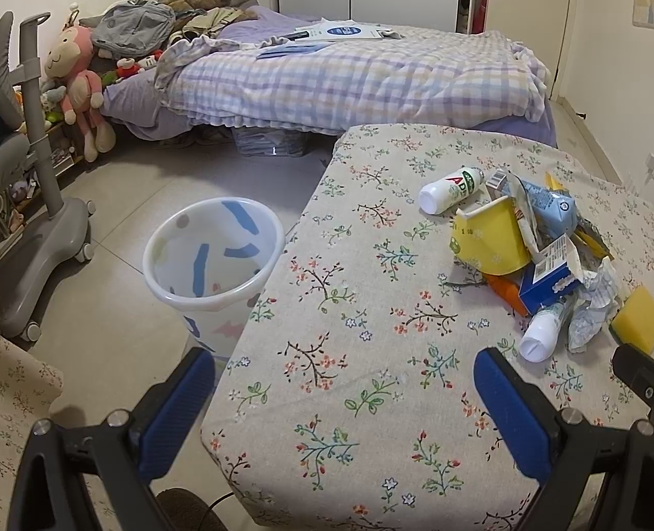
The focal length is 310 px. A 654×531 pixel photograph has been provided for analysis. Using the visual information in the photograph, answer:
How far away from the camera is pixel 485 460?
17.5 centimetres

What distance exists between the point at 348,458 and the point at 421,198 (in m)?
0.293

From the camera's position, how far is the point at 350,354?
248 mm

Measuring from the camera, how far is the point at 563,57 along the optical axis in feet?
5.568

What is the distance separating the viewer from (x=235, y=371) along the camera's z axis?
0.814ft

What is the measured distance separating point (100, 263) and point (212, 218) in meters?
0.635

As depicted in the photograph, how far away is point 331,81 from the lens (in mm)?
638

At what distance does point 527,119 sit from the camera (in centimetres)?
48.5

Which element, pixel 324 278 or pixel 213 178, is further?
pixel 213 178

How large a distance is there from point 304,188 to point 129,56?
1113mm

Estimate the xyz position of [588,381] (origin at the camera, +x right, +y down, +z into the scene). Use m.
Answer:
(0.242, 0.110, 0.201)

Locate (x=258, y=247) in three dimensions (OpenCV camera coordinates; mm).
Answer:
(-106, -28, 473)

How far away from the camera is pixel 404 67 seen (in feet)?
1.883

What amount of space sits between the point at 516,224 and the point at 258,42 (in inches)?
40.14

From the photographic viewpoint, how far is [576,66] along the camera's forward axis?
5.022 ft

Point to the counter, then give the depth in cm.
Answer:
(346,350), 25.1 cm

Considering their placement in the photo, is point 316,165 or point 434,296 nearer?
point 434,296

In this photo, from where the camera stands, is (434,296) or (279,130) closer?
(434,296)
